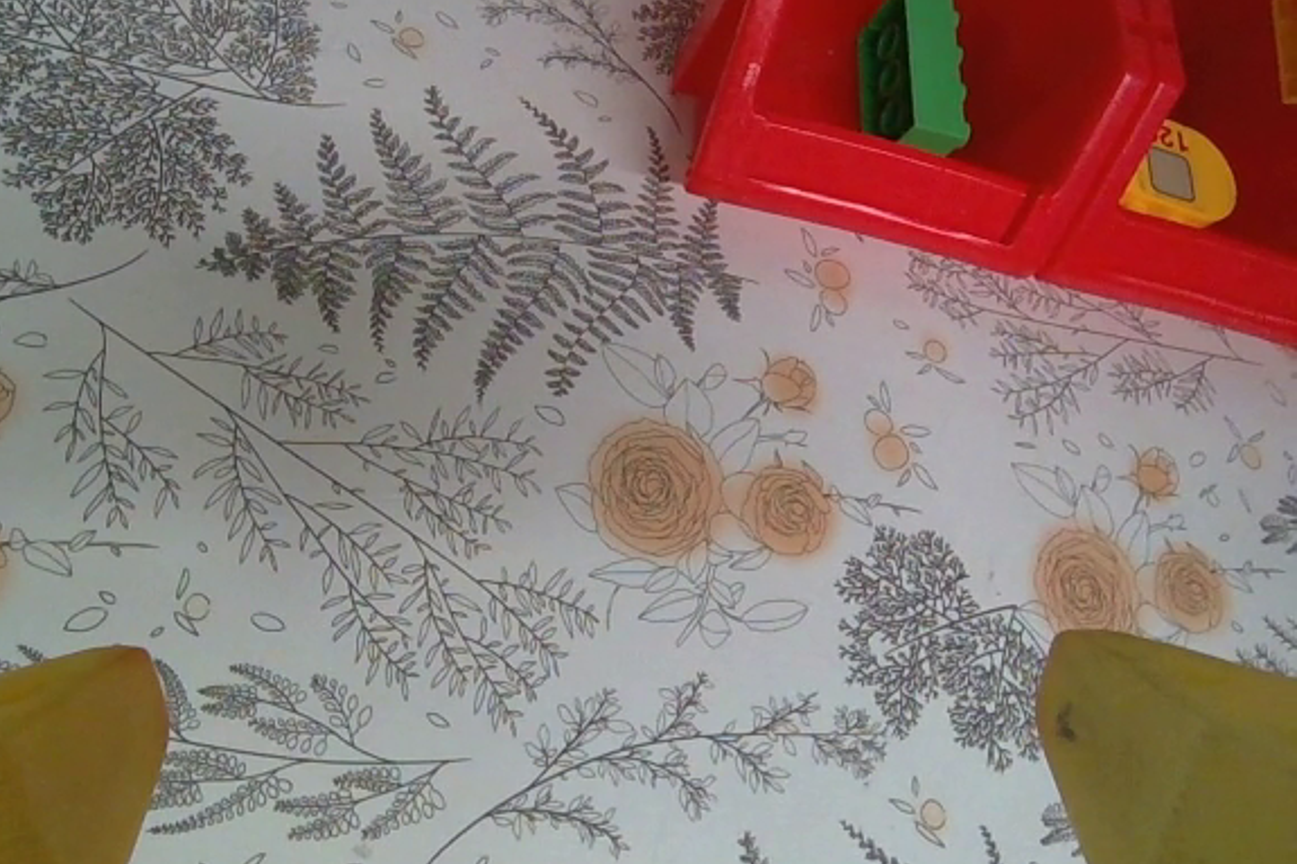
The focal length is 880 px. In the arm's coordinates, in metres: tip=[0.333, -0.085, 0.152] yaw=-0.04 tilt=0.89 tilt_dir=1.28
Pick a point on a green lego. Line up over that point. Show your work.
Green lego: at (914, 91)
Spot straight below the gripper: (433, 715)
Offset right in the image ~ 0.139 m
Offset up in the image ~ 0.187 m
Image right, in the arm's axes = (cos(yaw), sin(yaw)) = (cos(-0.04), sin(-0.04)) = (0.999, -0.040)
Image up, in the arm's axes = (-sin(yaw), cos(yaw)) = (0.040, 0.999)
Move = offset right * image right + offset up * image up = 0.139 * (0.999, -0.040) + 0.187 * (0.040, 0.999) = (0.146, 0.181) m
Target = tip + move = (0.333, -0.085) + (0.146, 0.181) = (0.479, 0.096) m
Distance to move = sqrt(0.146**2 + 0.181**2) = 0.233 m
Lined up before moving (within 0.02 m)? 0.233 >= 0.02, so no
